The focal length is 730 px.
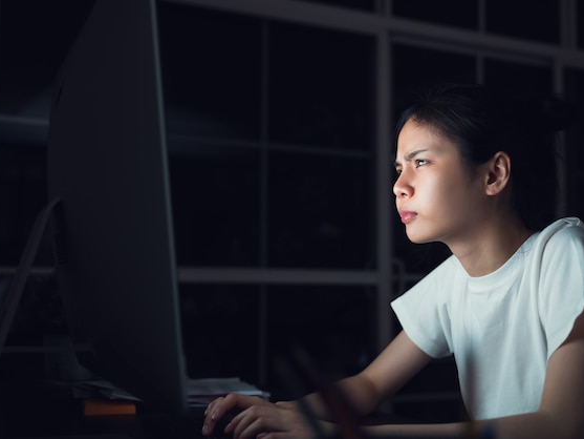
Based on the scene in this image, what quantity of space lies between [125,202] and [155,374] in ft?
0.49

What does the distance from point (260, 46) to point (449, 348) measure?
1811 millimetres

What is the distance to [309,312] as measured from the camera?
4.07 meters

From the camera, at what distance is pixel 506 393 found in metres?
1.29

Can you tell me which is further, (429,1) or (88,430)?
(429,1)

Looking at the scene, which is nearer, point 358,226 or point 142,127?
point 142,127

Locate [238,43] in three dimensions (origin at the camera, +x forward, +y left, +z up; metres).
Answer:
(3.35, 0.25, 0.81)

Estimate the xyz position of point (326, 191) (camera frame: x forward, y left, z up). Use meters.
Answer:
(4.12, -0.20, 0.16)

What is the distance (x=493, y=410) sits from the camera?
1.32 meters

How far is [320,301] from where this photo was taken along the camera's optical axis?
4097mm

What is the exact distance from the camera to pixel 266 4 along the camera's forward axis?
289 cm

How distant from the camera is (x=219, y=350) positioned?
3.88 m

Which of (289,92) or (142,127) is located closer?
(142,127)

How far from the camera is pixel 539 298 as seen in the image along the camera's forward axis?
3.93 feet

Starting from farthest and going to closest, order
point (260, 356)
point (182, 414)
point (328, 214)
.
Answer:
point (328, 214)
point (260, 356)
point (182, 414)

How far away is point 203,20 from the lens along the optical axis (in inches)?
115

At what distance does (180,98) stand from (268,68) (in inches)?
114

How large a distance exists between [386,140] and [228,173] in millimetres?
2205

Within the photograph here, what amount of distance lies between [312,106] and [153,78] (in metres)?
3.92

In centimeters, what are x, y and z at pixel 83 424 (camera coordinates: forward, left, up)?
(101, 29, -28)

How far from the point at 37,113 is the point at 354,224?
5.76ft

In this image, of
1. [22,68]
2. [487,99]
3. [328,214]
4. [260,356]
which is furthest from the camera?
[22,68]

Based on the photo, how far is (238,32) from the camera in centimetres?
308
